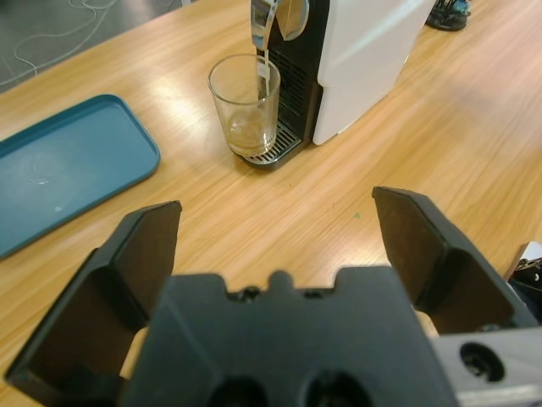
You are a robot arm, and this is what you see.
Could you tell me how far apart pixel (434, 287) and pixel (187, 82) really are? About 44.3 centimetres.
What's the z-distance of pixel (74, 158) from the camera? About 33.0 centimetres.
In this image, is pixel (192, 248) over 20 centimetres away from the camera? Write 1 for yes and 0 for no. 1
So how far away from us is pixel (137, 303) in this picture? About 8.1 centimetres.
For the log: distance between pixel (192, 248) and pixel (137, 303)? About 21.4 centimetres.
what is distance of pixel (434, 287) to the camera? About 7.9 centimetres.
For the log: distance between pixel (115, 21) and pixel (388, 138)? About 219.8 centimetres.
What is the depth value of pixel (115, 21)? About 167.6 centimetres.
